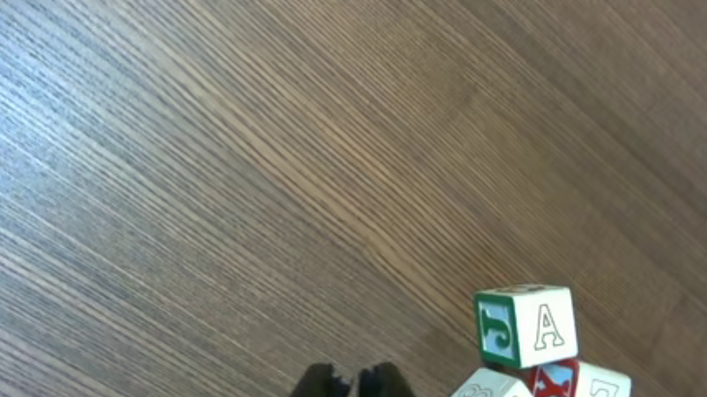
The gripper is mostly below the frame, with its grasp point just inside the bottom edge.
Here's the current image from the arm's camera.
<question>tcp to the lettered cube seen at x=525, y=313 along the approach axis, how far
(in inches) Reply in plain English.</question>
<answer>The fingertips would come level with the lettered cube seen at x=525, y=313 after a forward move of 4.2 in.</answer>
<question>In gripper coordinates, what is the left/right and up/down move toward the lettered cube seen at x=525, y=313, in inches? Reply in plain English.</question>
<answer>The alignment correction needed for the lettered cube seen at x=525, y=313 in the gripper's frame is 2.7 in right and 2.6 in down.</answer>
